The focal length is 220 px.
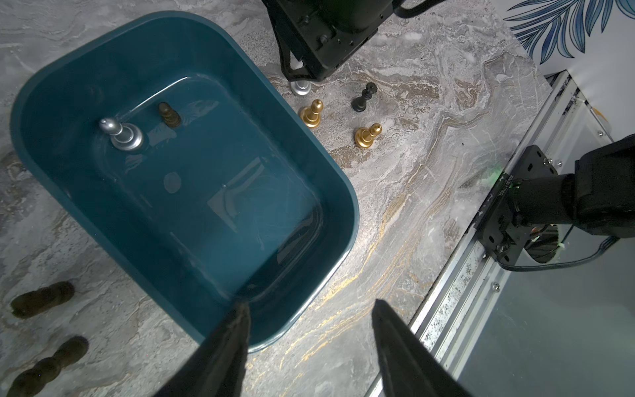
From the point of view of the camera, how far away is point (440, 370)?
6.0 centimetres

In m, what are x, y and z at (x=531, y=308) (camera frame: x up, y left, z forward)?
(-0.163, -0.316, 0.320)

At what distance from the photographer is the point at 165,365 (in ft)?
0.646

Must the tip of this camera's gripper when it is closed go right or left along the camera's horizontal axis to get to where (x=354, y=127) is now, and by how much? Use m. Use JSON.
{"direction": "right", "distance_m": 0.053}

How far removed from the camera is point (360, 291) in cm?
25.7

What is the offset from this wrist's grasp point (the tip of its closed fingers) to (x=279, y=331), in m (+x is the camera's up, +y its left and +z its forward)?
(-0.051, 0.025, 0.071)

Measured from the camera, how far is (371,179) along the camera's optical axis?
0.921ft

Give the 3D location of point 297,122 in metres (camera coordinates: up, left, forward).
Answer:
(0.052, 0.013, 0.191)

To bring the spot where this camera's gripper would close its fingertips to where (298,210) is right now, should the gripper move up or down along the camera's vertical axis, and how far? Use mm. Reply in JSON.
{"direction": "up", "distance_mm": 27}

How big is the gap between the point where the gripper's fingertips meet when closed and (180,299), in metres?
0.122

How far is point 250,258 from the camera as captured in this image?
0.225 metres

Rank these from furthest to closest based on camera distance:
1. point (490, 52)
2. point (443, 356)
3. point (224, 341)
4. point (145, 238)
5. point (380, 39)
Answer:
point (490, 52)
point (380, 39)
point (443, 356)
point (145, 238)
point (224, 341)

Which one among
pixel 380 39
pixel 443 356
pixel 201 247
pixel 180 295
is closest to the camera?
pixel 180 295

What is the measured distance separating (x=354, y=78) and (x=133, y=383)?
373mm

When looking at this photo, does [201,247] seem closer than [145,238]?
No

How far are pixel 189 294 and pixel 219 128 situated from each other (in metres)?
0.149

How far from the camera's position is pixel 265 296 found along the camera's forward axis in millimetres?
218

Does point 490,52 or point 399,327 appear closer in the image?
point 399,327

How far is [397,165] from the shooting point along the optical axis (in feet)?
0.964

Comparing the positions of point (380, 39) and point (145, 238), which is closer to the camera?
point (145, 238)

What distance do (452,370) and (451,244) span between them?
14.1 centimetres

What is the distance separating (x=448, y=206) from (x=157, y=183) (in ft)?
1.154

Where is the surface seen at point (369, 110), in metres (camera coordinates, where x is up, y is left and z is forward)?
(0.095, -0.075, 0.293)

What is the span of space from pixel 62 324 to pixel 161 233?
0.315 ft

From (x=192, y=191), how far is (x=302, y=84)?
168 millimetres

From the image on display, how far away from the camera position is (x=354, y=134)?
28.2cm

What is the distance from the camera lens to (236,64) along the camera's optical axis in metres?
0.198
